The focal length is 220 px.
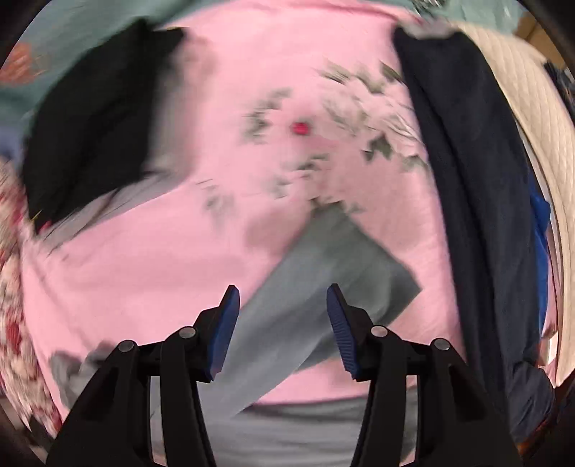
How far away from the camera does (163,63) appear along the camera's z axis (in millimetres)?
140

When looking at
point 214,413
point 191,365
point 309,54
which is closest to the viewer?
point 191,365

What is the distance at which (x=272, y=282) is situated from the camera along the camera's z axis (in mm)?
180

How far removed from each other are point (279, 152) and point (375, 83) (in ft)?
0.46

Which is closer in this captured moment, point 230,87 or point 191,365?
point 191,365

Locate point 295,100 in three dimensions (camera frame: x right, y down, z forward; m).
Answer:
(0.010, -0.133, 0.190)

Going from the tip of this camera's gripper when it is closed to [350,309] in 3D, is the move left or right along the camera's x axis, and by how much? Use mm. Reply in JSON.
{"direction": "right", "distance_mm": 28}

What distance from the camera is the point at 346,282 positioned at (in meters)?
0.18

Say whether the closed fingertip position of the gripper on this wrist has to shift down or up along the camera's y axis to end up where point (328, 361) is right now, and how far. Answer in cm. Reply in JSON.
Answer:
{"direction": "down", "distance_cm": 7.5}

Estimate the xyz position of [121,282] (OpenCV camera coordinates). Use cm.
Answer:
(-18.0, 5.2, 19.2)

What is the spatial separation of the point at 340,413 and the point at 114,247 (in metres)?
0.29

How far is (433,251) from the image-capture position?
17.4 centimetres

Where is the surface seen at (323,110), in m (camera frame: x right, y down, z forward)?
(0.038, -0.121, 0.188)

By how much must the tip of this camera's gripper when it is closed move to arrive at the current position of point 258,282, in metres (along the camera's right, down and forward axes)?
(-0.023, 0.004, 0.054)

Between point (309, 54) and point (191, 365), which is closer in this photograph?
point (191, 365)

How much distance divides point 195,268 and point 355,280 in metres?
0.14

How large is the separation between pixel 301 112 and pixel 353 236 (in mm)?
126

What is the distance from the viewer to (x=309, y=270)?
18.0 centimetres

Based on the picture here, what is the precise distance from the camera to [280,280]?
18.0 cm

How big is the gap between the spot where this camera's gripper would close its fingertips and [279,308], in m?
0.05

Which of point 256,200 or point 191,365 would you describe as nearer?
point 191,365

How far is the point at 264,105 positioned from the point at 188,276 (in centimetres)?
17.9

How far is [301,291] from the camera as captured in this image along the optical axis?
17.7 cm

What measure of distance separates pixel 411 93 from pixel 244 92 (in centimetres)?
18.5

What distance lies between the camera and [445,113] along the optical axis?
0.16 metres

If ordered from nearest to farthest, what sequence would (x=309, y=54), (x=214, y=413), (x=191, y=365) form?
(x=191, y=365)
(x=214, y=413)
(x=309, y=54)

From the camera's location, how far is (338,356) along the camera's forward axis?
170mm
